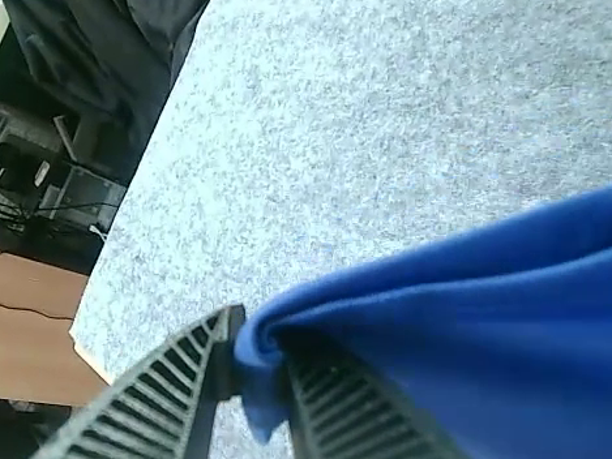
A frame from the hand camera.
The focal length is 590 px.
(1) Estimate the real-world distance between the point at 244,292 and the point at 54,295.
Solution: Around 1176 mm.
(2) I'd like to know which is nearer the camera: the point at 255,28 or the point at 306,159.
Solution: The closer one is the point at 306,159.
(3) the depth at the point at 54,295?
Solution: Roughly 1383 mm.
(4) Give the depth of the point at 29,430 relative to the camera.
Solution: Around 1709 mm.
(5) How far does the point at 43,84 lie from the point of view of this shot?
Solution: The point at 43,84 sits about 842 mm away.
